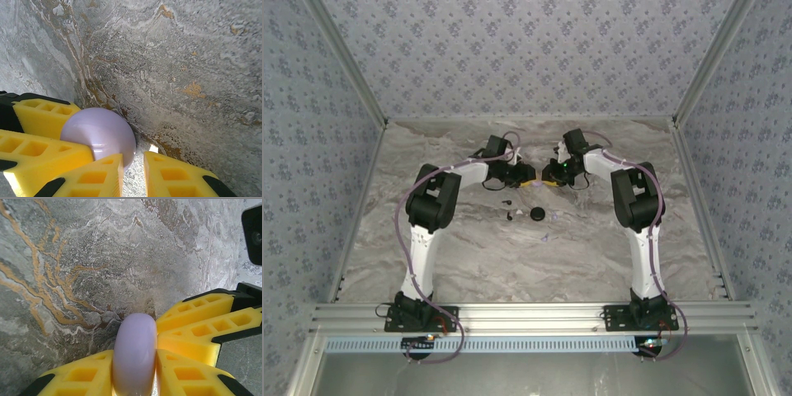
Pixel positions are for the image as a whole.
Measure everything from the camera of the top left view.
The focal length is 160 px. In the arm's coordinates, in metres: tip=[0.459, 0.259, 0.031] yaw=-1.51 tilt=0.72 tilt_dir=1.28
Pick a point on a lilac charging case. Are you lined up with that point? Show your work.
Lilac charging case: at (98, 131)
Where the gripper would land if lowered straight down: (136, 157)
Error right in the picture ≈ -0.016 m
Error up in the picture ≈ 0.017 m
Picture right, in the arm's axes = (cos(yaw), sin(yaw)) = (cos(-1.51), sin(-1.51)) = (0.061, -0.998)
Picture up, in the arm's axes = (-sin(yaw), cos(yaw)) = (0.998, 0.061)
Move = error right · picture right + error up · picture up = -0.016 · (0.061, -0.998) + 0.017 · (0.998, 0.061) = (0.016, 0.017) m
Target = tip + move = (0.459, 0.259) + (0.016, 0.017) = (0.475, 0.276) m
Length of the move = √(0.016² + 0.017²) = 0.023 m
Lined up (within 0.02 m)? 0.023 ≥ 0.02, so no
